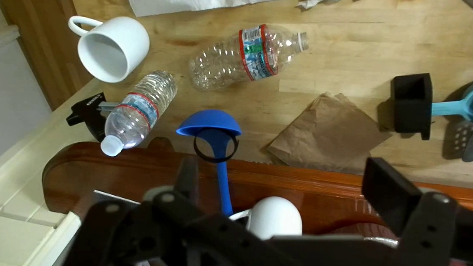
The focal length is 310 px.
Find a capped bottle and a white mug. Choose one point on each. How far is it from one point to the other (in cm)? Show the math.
Capped bottle: pixel (139, 109), depth ≈ 46.8 cm
White mug: pixel (278, 219), depth ≈ 43.0 cm
Offset in the image plane ≈ 25.8 cm
Depth offset = 46.8 - 43.0 = 3.8 cm
Straight-line distance = √(offset in the image plane² + depth offset²) = √(25.8² + 3.8²) = 26.1 cm
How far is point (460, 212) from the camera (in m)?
0.11
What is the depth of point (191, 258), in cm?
9.7
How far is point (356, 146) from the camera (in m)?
0.56
